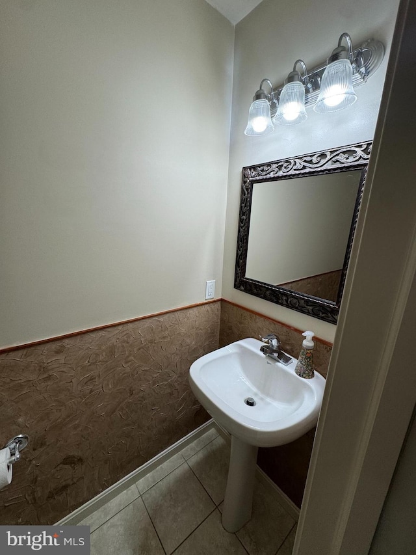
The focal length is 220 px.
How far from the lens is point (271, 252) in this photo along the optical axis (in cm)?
117

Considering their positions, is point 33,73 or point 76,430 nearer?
point 33,73

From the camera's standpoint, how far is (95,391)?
3.43 ft

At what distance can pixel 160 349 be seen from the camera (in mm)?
1222

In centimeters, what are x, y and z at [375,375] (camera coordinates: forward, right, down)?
(35, 26, 15)

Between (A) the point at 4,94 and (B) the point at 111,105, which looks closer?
(A) the point at 4,94

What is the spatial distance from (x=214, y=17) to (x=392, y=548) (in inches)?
73.7

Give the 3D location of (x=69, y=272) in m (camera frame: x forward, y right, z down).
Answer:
(0.90, -0.56, -0.02)

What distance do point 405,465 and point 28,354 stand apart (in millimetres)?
1129

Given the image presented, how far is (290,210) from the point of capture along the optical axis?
3.52 feet

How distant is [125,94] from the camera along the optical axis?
89 centimetres

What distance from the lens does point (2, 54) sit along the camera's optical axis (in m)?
0.67

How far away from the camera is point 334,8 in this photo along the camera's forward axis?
0.82 meters

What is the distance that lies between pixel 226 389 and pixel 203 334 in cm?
39

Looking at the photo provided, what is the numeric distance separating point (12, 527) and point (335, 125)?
6.89 feet

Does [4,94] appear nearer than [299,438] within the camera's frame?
Yes

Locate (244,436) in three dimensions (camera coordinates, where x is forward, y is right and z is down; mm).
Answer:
(753, 126, 545)

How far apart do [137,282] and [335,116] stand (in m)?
1.09

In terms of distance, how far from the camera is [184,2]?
3.19 ft

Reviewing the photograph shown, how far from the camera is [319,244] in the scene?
992mm

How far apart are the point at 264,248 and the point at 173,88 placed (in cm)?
87
